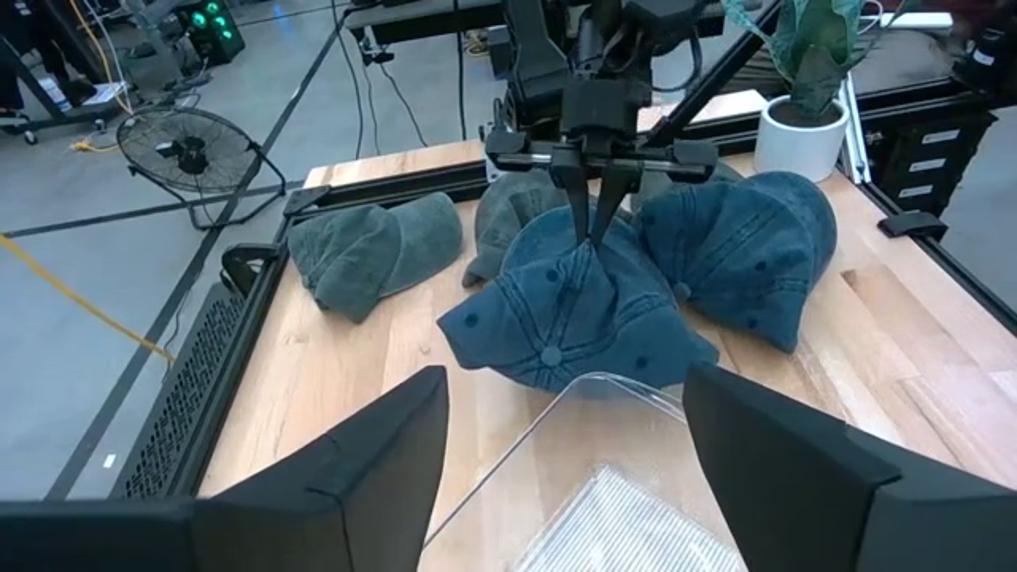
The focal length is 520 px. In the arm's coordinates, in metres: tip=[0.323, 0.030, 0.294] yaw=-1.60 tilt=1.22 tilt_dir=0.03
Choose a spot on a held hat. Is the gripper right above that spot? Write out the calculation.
Held hat: at (566, 310)
Going straight down, the gripper lands: below the picture
Error right in the picture ≈ 0.000 m
Error up in the picture ≈ 0.224 m
Picture right, in the arm's axes = (cos(yaw), sin(yaw)) = (cos(-1.60), sin(-1.60)) = (-0.029, -1.000)
Picture up, in the arm's axes = (-sin(yaw), cos(yaw)) = (1.000, -0.029)
Move = error right × picture right + error up × picture up = 0.000 × (-0.029, -1.000) + 0.224 × (1.000, -0.029) = (0.224, -0.006) m
Goal = tip + move = (0.323, 0.030) + (0.224, -0.006) = (0.547, 0.024) m
Length of the move = √(0.224² + (-0.006)²) = 0.224 m
Lined up (within 0.02 m)? 0.224 ≥ 0.02, so no
